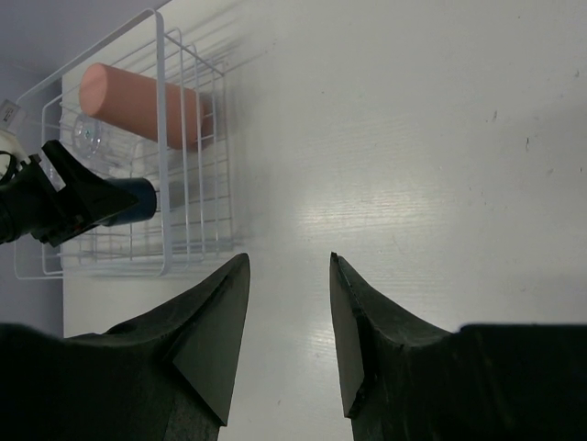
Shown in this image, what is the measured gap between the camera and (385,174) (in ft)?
1.203

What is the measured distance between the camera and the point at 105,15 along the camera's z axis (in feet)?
1.968

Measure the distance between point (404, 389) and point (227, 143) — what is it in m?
0.472

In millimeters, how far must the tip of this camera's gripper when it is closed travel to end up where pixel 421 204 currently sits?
233

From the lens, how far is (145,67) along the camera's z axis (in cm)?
60.4

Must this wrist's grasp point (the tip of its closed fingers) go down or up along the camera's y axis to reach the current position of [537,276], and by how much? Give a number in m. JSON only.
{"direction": "down", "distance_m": 0.029}

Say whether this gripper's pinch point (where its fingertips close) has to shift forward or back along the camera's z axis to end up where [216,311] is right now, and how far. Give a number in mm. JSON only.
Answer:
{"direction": "back", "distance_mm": 53}

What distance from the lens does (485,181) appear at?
1.035ft

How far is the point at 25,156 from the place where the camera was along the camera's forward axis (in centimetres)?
38.6

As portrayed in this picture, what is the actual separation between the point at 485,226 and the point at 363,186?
0.123m

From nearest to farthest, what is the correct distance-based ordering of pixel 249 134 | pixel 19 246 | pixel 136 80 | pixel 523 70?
pixel 523 70 → pixel 136 80 → pixel 249 134 → pixel 19 246

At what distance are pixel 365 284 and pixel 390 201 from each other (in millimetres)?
267

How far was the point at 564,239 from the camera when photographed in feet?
0.927

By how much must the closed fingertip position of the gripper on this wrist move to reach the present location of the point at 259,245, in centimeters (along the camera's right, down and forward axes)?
(-4.7, 1.6, 30.7)

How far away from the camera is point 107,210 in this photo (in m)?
0.430

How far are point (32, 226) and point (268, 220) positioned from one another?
257 mm

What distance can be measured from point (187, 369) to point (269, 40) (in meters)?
0.463

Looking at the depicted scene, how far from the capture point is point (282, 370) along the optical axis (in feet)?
1.411

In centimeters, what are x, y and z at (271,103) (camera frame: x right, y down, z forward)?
(-3.6, -14.4, 45.2)

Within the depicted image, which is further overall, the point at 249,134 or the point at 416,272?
the point at 249,134

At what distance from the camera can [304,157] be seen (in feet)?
1.385

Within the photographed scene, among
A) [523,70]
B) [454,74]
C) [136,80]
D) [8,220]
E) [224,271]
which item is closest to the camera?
[224,271]

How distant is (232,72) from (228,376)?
0.460 meters

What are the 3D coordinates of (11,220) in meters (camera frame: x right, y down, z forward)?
(-0.293, 0.002, 0.360)

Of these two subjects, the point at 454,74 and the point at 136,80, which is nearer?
the point at 454,74

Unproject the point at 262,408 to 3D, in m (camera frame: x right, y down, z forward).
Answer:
(-0.047, 0.235, 0.445)

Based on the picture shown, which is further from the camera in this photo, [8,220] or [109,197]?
[109,197]
